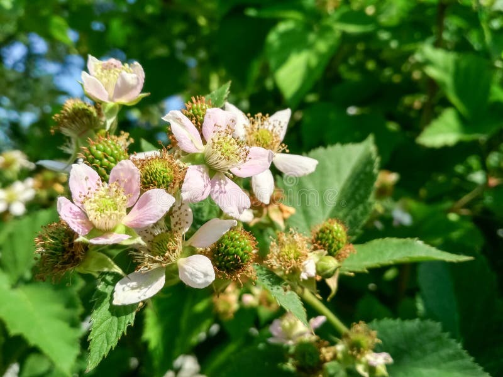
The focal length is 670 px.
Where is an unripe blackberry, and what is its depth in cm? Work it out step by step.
Position in the image: (58, 251)
Endpoints: (53, 279), (63, 221)
Size in pixels = √((63 - 53)² + (279 - 221)²) = 59 px
True size ≈ 1.3 cm
Depth = focal length · true size / size in pixels = 670 · 1.3 / 59 = 14.8 cm
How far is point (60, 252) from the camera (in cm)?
14.6
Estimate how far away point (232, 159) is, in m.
0.151
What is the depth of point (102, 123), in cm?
16.8
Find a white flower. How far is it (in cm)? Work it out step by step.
Position in the image: (187, 266)
Endpoints: (114, 303), (234, 220)
Size in pixels = √((234 - 114)² + (303 - 220)²) = 146 px
True size ≈ 3.1 cm
Depth = focal length · true size / size in pixels = 670 · 3.1 / 146 = 14.2 cm
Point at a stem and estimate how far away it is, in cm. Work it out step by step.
Position in the image: (323, 310)
Endpoints: (298, 289), (346, 332)
Size in pixels = √((346 - 298)² + (332 - 289)²) = 64 px
True size ≈ 1.6 cm
Depth = focal length · true size / size in pixels = 670 · 1.6 / 64 = 16.8 cm
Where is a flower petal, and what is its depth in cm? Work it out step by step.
Position in the image: (149, 208)
Endpoints: (126, 225), (169, 194)
Size in pixels = √((169 - 126)² + (225 - 194)²) = 53 px
True size ≈ 1.1 cm
Depth = focal length · true size / size in pixels = 670 · 1.1 / 53 = 13.9 cm
